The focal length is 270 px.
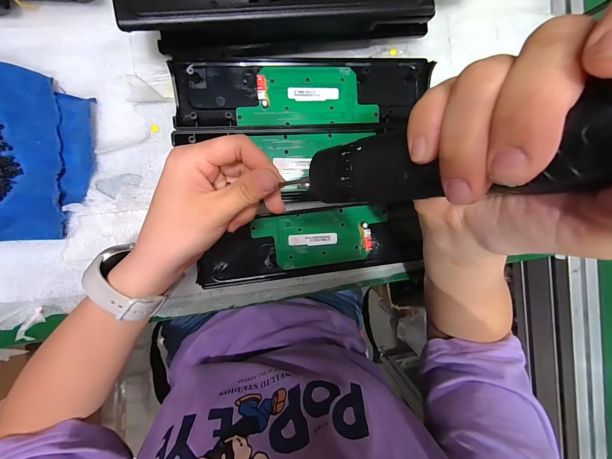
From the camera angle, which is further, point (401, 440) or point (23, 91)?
point (23, 91)

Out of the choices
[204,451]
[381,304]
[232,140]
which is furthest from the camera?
[381,304]

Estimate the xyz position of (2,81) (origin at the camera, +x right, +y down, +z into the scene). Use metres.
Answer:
(-0.260, -0.127, 0.235)

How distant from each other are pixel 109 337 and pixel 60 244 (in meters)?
0.106

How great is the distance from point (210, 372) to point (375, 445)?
7.13 inches

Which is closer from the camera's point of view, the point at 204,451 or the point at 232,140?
the point at 232,140

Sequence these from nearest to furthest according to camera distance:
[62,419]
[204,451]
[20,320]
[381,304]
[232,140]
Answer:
[232,140] → [204,451] → [62,419] → [20,320] → [381,304]

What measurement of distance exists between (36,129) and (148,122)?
0.093 metres

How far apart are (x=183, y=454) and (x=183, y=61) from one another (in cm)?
32.7

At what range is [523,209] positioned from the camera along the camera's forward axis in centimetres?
10.8

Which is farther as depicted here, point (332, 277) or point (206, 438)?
point (332, 277)

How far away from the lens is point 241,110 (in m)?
0.258

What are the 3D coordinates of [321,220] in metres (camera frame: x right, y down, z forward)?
(0.015, -0.009, 0.275)

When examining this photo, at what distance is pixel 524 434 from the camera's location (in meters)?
0.206

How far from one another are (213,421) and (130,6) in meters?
0.325

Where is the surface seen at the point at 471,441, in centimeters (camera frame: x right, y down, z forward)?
(12.3, 15.7, 20.4)

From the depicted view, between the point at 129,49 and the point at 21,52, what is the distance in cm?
8.7

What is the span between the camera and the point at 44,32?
238mm

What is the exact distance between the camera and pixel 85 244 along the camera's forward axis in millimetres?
257

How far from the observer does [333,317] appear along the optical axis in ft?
1.388

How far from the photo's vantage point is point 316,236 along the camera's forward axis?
27.5 cm

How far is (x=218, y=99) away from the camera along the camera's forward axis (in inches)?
10.30

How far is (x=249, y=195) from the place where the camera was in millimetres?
192
